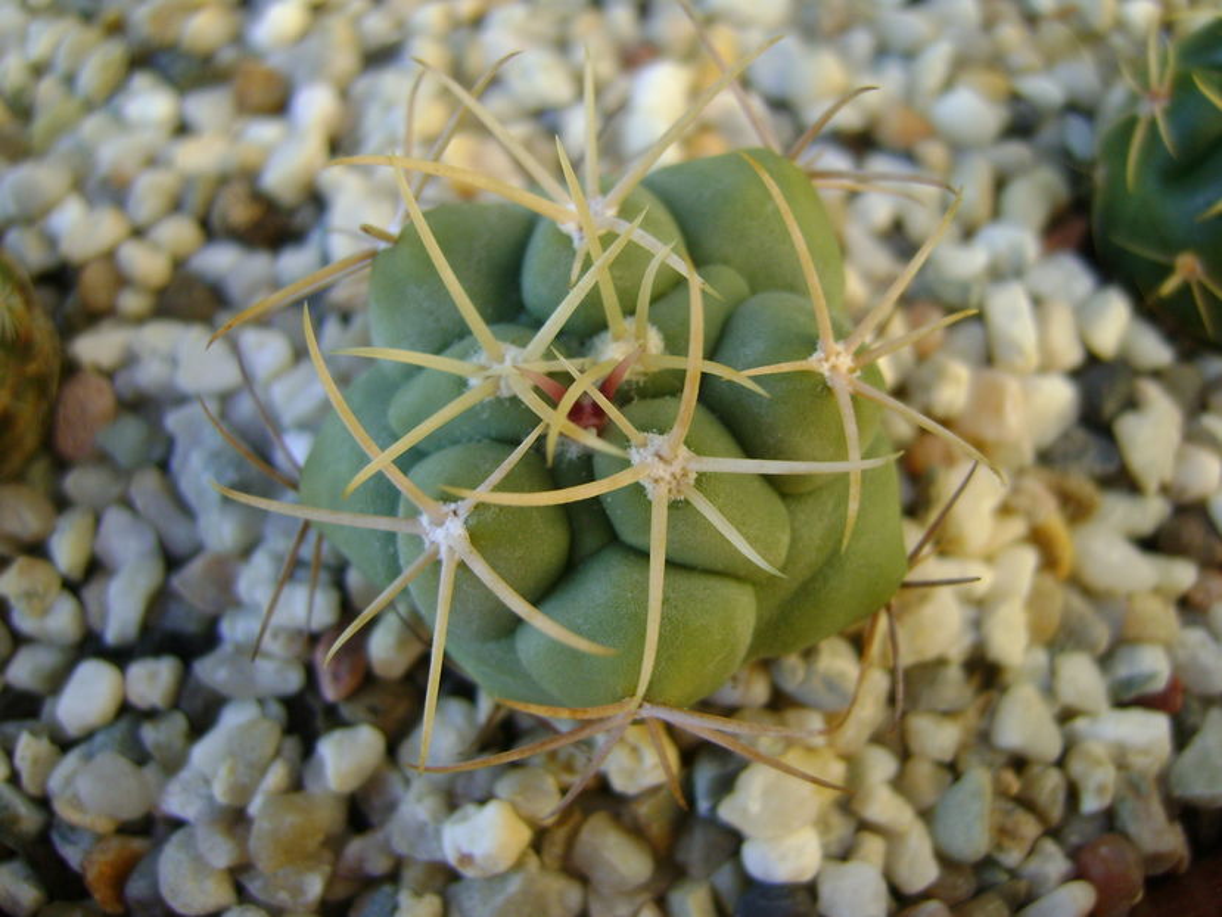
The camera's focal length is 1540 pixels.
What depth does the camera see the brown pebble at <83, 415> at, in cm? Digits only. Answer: 15.0
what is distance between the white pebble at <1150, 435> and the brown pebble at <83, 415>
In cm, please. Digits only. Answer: 10.5
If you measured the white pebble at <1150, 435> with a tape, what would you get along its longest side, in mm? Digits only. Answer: 11
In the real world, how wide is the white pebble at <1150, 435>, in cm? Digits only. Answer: 0.7
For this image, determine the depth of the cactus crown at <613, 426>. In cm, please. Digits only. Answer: 11.1
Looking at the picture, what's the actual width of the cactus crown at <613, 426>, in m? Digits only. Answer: 0.054
